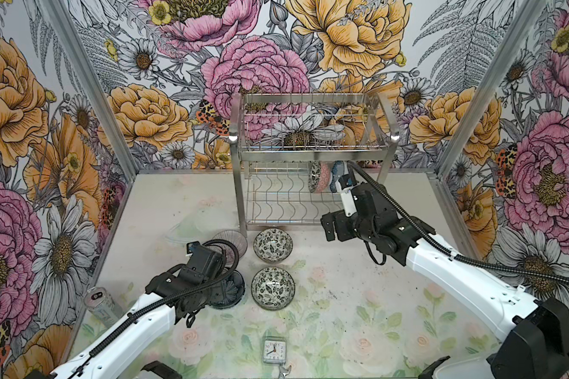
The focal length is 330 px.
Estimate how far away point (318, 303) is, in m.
0.908
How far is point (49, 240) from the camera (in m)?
0.809
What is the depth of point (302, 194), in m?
1.118
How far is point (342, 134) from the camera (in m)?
1.145
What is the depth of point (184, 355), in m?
0.817
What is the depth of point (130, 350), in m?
0.480
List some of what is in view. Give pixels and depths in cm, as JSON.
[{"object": "small square white clock", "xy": [275, 347], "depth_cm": 81.4}, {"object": "silver metal wrench", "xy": [283, 373], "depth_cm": 79.0}]
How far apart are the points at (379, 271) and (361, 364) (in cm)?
27.2
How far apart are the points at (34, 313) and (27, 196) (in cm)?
27.3
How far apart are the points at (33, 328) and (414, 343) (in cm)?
93.0
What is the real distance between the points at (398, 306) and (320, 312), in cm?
22.3
